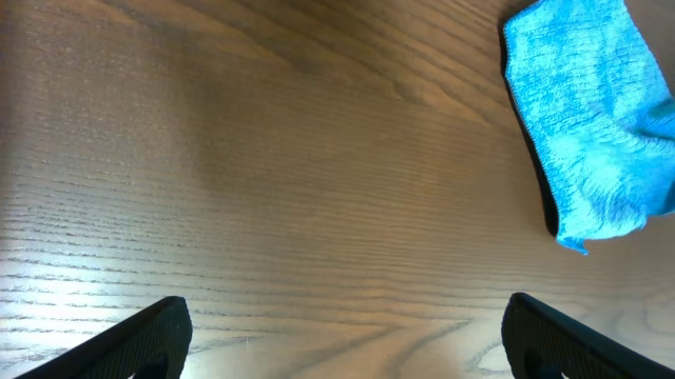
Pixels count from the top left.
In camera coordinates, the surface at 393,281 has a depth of 276 millimeters.
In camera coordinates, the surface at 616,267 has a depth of 418 millimeters.
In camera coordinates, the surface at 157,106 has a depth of 192 millimeters.
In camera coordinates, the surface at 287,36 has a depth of 218 millimeters.
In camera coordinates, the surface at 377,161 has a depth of 257 millimeters.
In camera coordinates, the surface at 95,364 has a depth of 63 millimeters.
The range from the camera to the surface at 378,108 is 252 millimeters.
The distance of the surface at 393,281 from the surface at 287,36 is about 197 millimeters.
